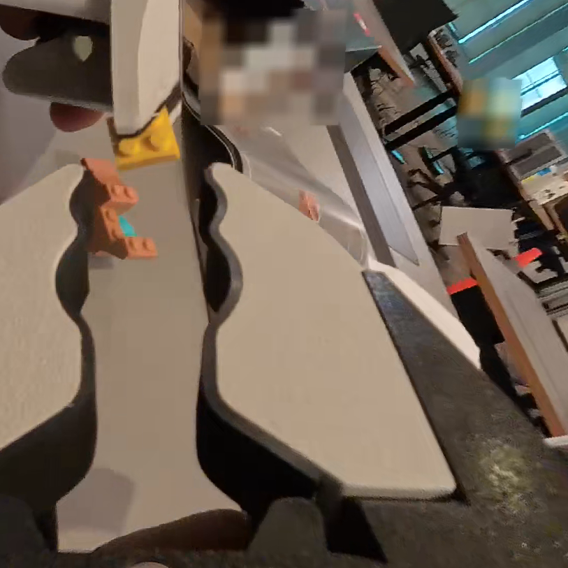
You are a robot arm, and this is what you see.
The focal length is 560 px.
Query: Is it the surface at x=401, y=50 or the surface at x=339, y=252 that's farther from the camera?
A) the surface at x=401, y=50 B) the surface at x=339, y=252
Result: A
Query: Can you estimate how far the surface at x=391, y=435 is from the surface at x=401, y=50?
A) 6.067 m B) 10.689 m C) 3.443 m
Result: C
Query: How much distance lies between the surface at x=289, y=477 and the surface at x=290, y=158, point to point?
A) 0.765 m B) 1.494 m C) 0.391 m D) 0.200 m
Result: C
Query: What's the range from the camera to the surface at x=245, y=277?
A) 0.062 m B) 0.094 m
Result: B
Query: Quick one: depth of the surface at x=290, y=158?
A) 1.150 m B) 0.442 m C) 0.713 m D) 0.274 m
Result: B
